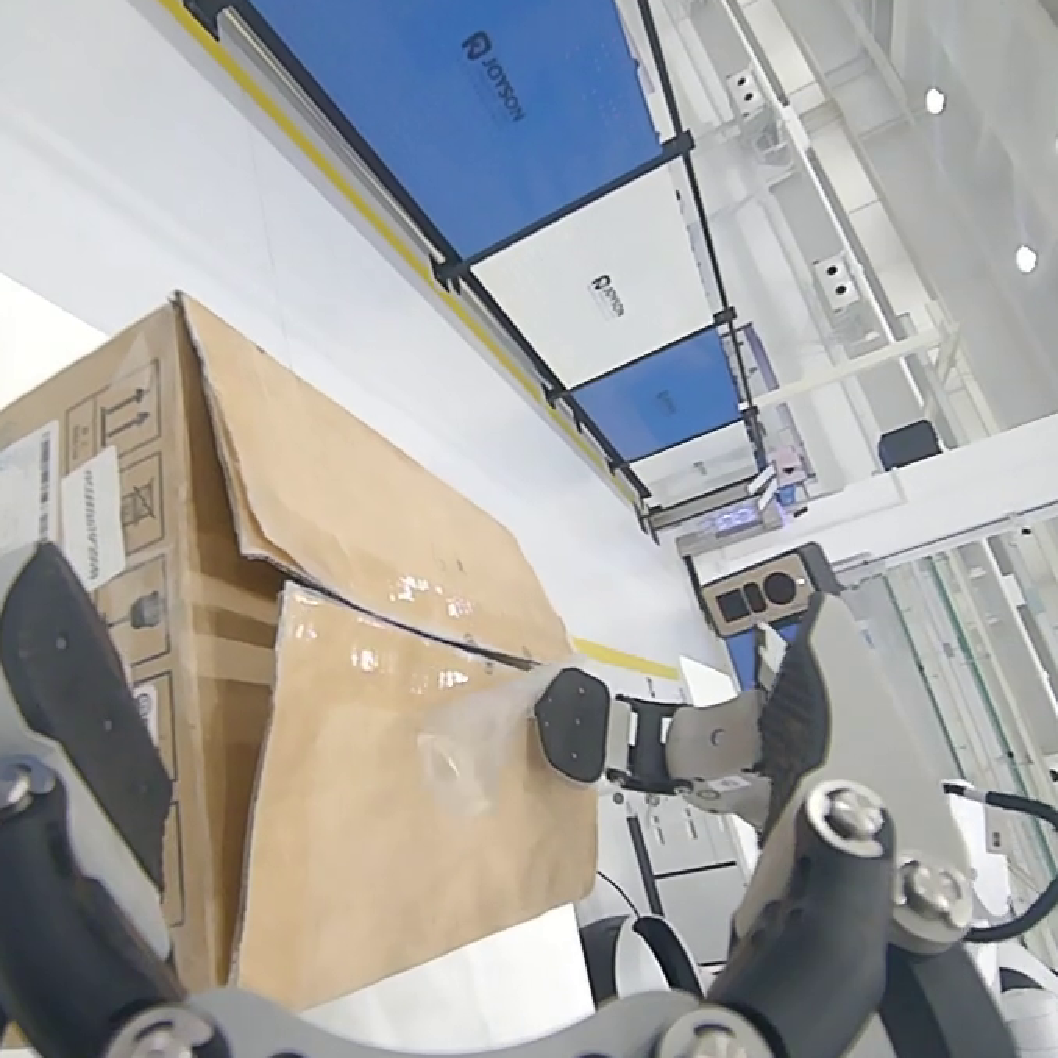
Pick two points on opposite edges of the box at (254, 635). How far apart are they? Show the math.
Physical span ≈ 28.4 cm
Endpoints: (58, 374), (481, 935)
Span in the image = sqrt((481 - 58)^2 + (935 - 374)^2) = 703 px
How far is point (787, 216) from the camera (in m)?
6.322
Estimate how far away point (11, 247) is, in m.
1.209
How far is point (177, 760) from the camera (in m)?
0.213
